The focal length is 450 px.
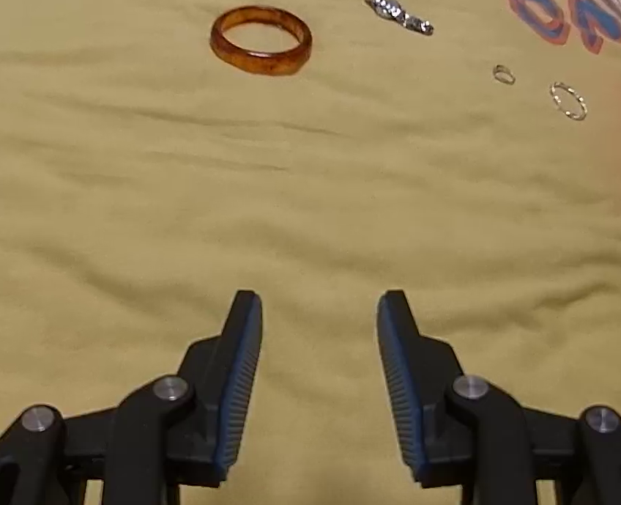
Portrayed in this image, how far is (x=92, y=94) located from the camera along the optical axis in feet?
0.855

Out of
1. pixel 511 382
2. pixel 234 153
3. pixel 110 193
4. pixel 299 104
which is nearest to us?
pixel 511 382

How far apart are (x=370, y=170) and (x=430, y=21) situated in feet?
0.605

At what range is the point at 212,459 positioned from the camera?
72 millimetres

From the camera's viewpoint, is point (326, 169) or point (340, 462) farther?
point (326, 169)

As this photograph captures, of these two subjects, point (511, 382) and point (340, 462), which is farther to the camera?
point (511, 382)

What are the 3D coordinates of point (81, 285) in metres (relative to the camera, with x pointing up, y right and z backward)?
(-0.020, -0.117, -0.210)

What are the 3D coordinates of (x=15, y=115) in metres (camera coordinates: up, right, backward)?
(0.084, -0.200, -0.246)

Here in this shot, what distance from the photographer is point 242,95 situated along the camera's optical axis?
275mm

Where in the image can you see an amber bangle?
[261, 39]

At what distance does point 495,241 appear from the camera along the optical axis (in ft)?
0.813

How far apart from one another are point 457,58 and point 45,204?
0.316 m

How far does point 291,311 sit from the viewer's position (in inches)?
8.64

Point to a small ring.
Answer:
(504, 73)

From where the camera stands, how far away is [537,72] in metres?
0.334

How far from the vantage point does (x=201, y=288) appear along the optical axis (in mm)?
219

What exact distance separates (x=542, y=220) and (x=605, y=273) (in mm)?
58

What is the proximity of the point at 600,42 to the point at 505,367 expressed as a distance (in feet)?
1.338

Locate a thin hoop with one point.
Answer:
(568,99)

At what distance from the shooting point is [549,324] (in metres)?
0.228
